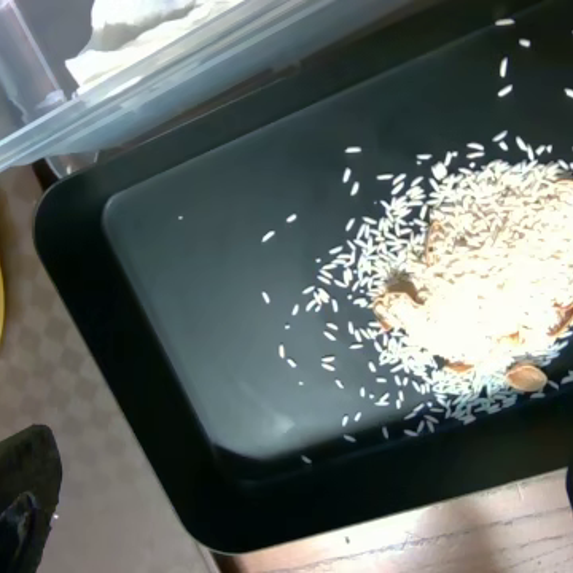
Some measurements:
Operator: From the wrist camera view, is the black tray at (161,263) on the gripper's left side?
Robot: yes
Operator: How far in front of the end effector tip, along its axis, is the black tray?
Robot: 161mm
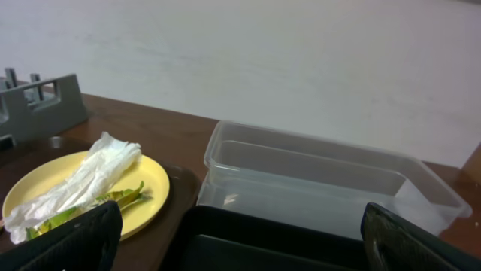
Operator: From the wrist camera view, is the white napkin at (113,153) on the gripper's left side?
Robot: yes
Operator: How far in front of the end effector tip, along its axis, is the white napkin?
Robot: 257mm
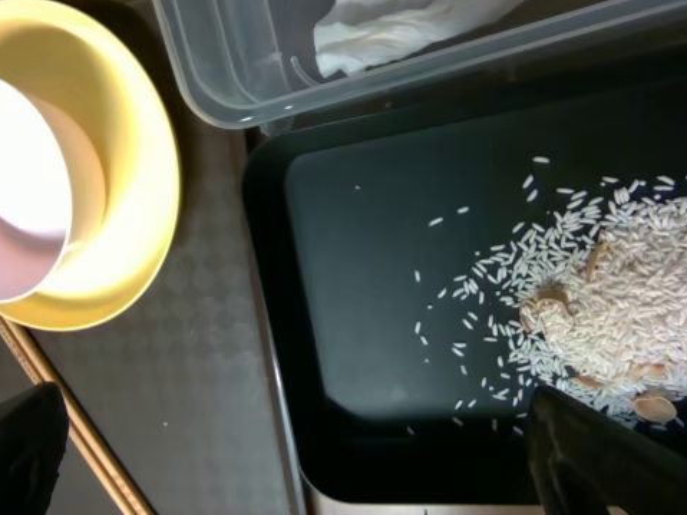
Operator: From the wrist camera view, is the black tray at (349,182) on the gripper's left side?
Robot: no
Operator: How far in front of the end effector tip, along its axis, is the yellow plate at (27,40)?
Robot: 215mm
